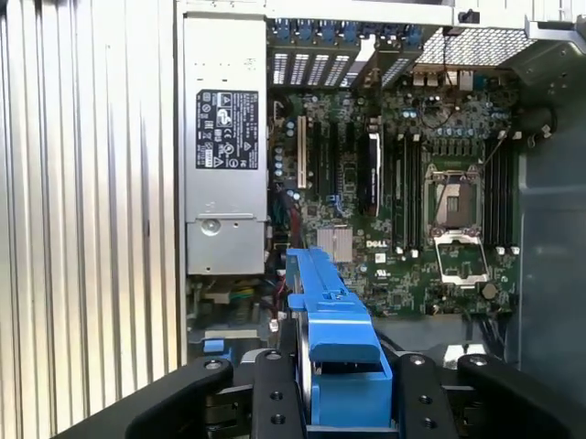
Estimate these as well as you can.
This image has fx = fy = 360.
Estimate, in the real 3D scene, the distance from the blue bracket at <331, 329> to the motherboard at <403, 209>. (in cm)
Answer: About 38.3 cm
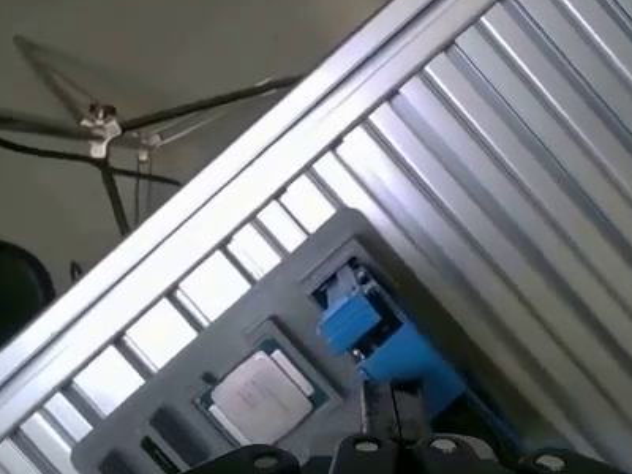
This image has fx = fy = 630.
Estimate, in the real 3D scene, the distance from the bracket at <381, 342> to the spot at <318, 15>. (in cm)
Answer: About 103.9 cm
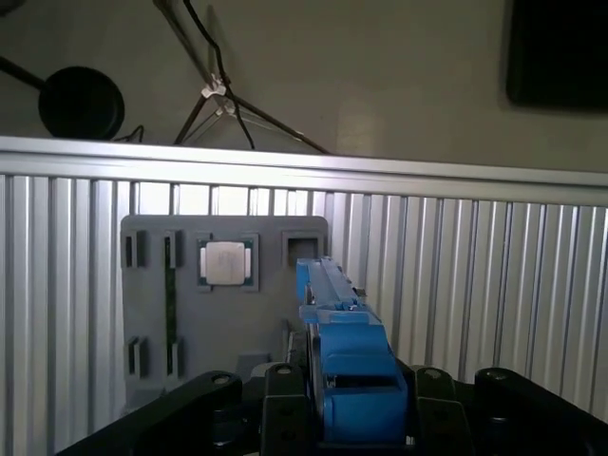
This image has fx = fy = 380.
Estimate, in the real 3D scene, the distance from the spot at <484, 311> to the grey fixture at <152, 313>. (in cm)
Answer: About 35.5 cm
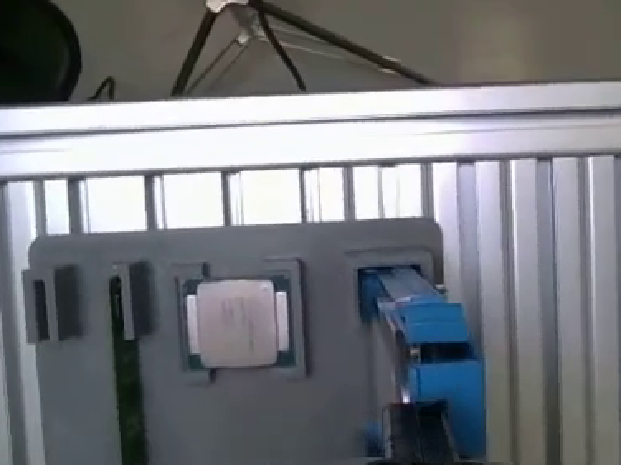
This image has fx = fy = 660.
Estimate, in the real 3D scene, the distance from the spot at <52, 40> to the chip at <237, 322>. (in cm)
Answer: About 100.3 cm
